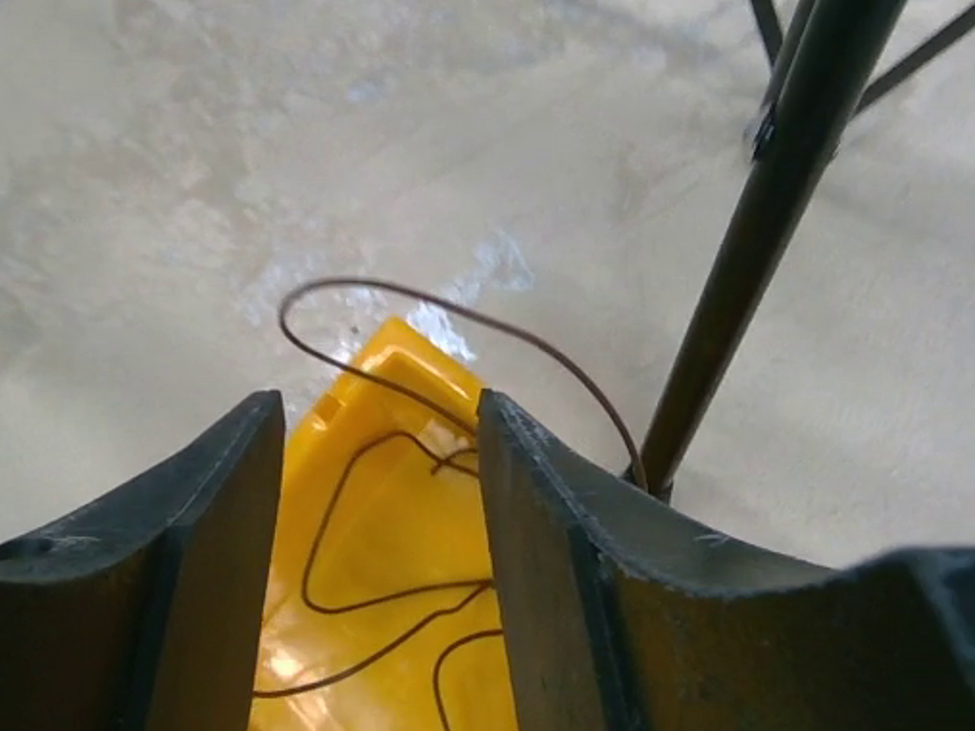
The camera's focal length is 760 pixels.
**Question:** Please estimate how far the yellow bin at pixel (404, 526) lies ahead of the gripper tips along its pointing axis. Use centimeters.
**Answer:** It's 4.1 cm.

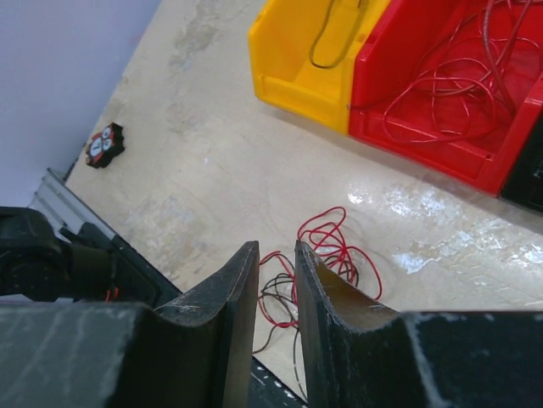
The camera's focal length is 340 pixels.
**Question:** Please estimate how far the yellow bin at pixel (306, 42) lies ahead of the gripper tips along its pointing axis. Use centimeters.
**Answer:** It's 27.7 cm.

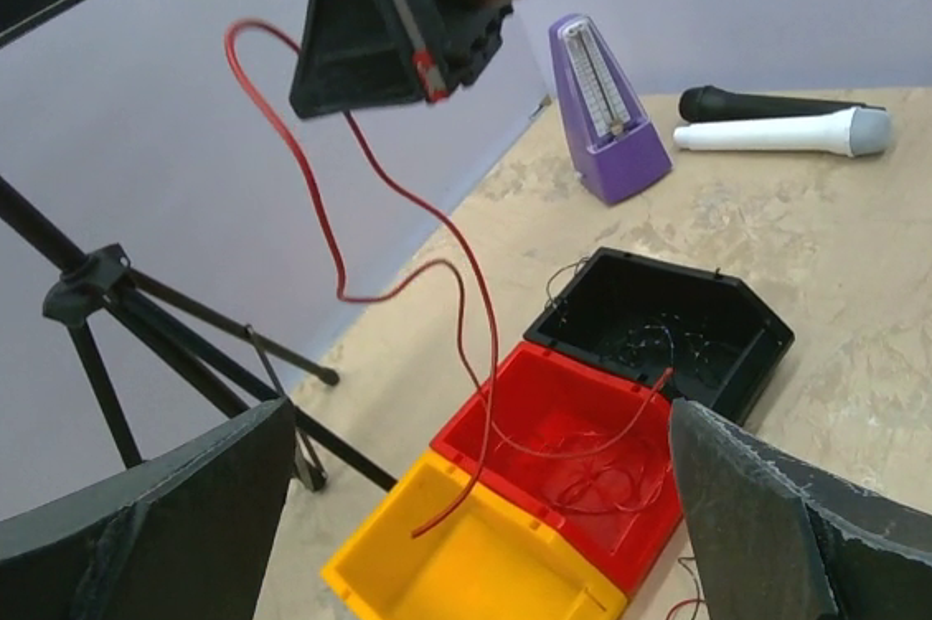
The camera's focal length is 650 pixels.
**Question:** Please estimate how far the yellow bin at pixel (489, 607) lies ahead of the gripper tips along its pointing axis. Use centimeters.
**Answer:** It's 7.0 cm.

